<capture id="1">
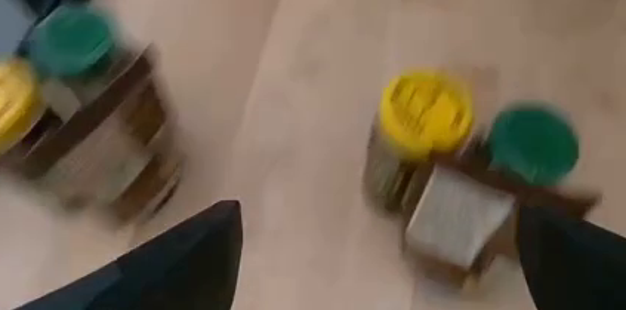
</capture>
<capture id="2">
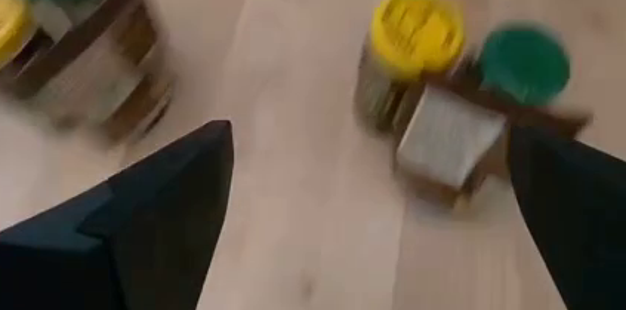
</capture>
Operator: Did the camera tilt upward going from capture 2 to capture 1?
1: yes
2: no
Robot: 1
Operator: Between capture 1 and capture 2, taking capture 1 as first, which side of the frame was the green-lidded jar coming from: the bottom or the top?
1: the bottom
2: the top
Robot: 1
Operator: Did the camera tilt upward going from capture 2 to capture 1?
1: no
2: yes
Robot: 2
